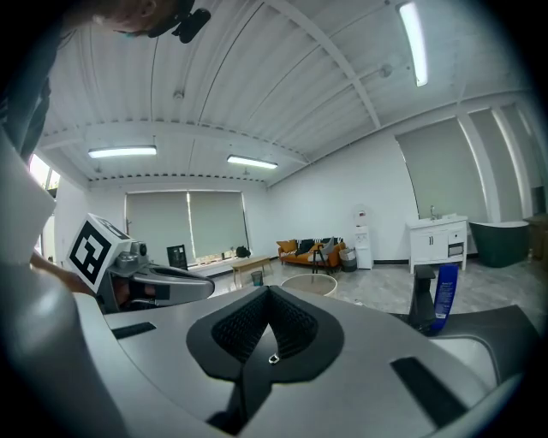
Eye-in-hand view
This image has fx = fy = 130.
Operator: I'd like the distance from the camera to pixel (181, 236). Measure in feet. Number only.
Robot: 9.6
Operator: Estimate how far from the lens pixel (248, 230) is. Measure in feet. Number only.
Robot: 13.0
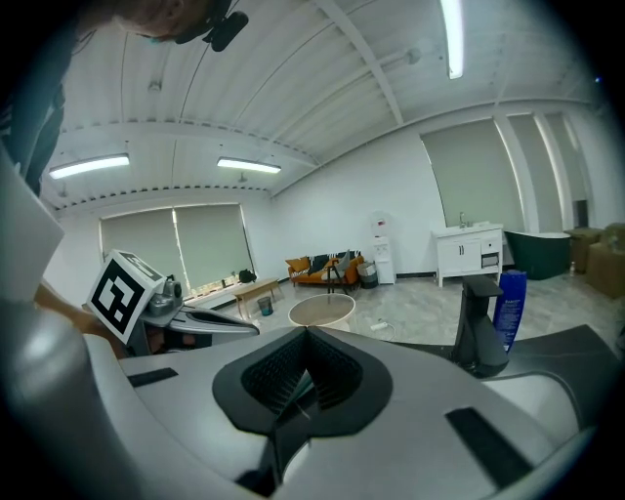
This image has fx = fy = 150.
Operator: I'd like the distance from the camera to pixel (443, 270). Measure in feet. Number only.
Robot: 5.4
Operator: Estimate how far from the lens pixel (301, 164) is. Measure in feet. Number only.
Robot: 10.0
